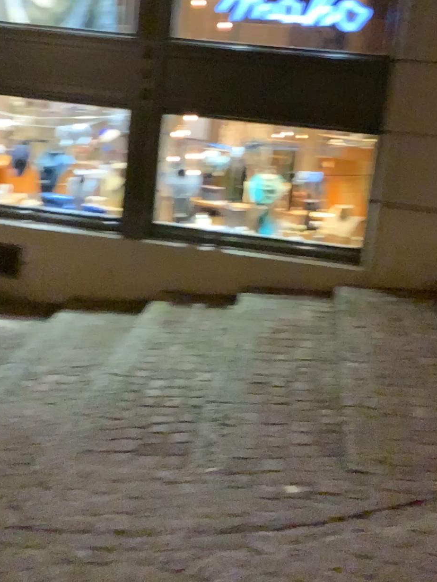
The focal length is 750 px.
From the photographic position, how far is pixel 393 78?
4.92 meters

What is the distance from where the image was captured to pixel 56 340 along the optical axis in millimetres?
4667

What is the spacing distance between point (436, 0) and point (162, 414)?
3209 mm

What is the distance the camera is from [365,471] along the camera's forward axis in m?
2.97

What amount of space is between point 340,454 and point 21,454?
132 cm

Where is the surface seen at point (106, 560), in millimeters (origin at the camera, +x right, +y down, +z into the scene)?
(-357, 850, 2464)

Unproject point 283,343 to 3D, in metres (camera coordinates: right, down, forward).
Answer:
(0.37, 0.30, 4.36)

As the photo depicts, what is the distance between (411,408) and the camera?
3.47 meters

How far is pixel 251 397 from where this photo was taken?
12.1 feet

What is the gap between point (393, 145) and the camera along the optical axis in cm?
498

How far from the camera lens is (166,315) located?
499 cm

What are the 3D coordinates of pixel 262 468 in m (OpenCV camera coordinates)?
(0.17, 0.69, 3.03)

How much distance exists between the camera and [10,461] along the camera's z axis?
3155 millimetres

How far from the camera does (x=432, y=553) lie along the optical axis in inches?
96.8
